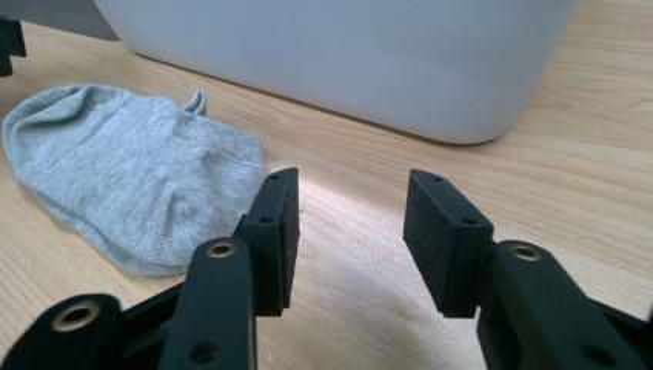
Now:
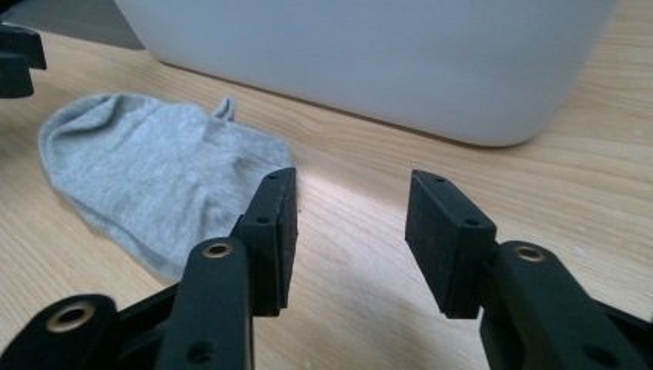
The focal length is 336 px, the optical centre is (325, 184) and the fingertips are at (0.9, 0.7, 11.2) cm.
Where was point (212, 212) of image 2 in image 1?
[178, 207]
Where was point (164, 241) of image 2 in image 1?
[128, 235]
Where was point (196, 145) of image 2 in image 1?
[166, 139]
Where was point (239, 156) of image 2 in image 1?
[208, 150]
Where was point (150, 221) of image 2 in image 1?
[116, 215]
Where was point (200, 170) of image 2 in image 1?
[169, 164]
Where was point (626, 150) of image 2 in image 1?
[585, 149]
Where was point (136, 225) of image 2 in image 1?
[102, 219]
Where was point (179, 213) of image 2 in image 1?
[145, 207]
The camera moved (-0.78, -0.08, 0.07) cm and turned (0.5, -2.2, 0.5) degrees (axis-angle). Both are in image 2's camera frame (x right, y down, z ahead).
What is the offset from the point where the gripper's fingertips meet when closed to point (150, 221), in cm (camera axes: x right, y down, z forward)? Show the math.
In image 1: (116, 215)
Lens distortion: small
Without the rotation = (116, 215) rotated by (-0.5, 2.2, -0.5) degrees = (134, 219)
Parallax in x = 134 - 150 = -16 px
Pixels from centre = 134 - 325 = -191 px
Depth = (focal length × move right - pixels from centre × move ahead) / parallax = (336 × (-0.78) - (-191) × 0.07) / (-16) = (-262.08 - (-13.37)) / (-16) = -248.71 / (-16) = 15.5 cm
Right of the camera = (x - centre x) × depth / focal length = (150 - 325) × 15.5 / 336 = -8.1 cm
Down from the camera = (y - centre y) × depth / focal length = (221 - 184) × 15.5 / 336 = 1.7 cm
Offset = (right, down, depth) - fingertips = (-8.1, 1.7, 15.5) - (0.9, 0.7, 11.2) = (-9.0, 1.0, 4.3) cm
Would closing now pinch that exact spot? no
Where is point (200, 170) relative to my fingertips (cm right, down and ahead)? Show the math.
In image 1: (169, 164)
Lens distortion: small
Without the rotation = (169, 164) rotated by (-0.5, 2.2, -0.5) degrees = (184, 169)
Parallax in x = 184 - 200 = -16 px
Pixels from centre = 184 - 325 = -141 px
Depth = (focal length × move right - pixels from centre × move ahead) / parallax = (336 × (-0.78) - (-141) × 0.07) / (-16) = (-262.08 - (-9.87)) / (-16) = -252.21 / (-16) = 15.8 cm
Right of the camera = (x - centre x) × depth / focal length = (200 - 325) × 15.8 / 336 = -5.9 cm
Down from the camera = (y - centre y) × depth / focal length = (170 - 184) × 15.8 / 336 = -0.7 cm
Offset = (right, down, depth) - fingertips = (-5.9, -0.7, 15.8) - (0.9, 0.7, 11.2) = (-6.8, -1.4, 4.6) cm
Would closing now pinch that exact spot? no
